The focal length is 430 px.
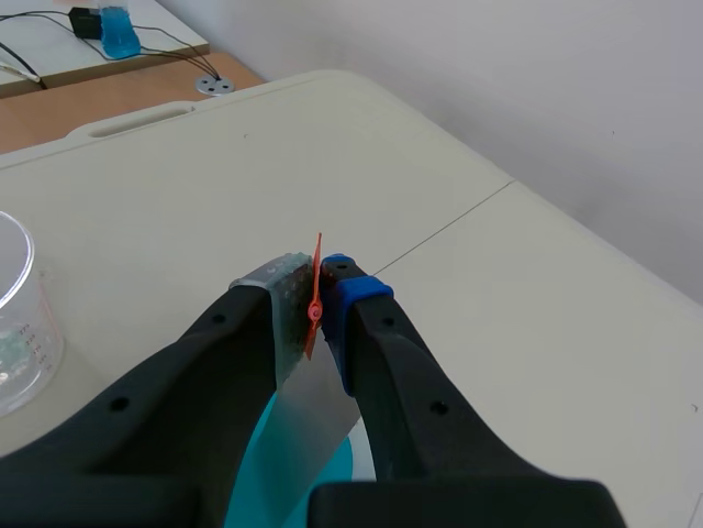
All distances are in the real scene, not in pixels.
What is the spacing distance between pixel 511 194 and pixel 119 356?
1.233 ft

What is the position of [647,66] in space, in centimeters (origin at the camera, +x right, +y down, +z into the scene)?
(30.4, -20.5, 44.6)

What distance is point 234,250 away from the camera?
1.091 feet

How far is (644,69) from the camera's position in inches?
17.70

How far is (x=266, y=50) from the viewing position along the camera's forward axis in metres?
0.85

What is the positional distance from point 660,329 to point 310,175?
33.7 centimetres

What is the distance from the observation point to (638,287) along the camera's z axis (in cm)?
39.3

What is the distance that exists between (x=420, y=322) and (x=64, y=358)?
0.767 ft

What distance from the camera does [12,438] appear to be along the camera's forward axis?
22.6 cm

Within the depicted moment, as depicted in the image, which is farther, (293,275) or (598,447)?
(598,447)

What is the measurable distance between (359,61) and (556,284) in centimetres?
51.3

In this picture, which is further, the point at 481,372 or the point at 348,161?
the point at 348,161

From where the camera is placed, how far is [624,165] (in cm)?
50.7

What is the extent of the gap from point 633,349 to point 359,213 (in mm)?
252

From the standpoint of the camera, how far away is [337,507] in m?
0.04

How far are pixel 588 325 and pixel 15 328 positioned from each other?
38.2cm

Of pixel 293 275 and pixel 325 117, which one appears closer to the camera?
pixel 293 275

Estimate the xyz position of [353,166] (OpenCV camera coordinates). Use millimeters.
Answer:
(-5, -93, 422)

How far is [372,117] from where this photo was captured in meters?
0.48

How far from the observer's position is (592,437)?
290mm

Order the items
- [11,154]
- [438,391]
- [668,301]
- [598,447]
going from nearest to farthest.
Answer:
1. [438,391]
2. [598,447]
3. [11,154]
4. [668,301]

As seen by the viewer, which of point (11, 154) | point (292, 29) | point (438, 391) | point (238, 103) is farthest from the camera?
point (292, 29)

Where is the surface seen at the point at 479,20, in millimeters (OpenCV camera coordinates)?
(154, -307, 542)
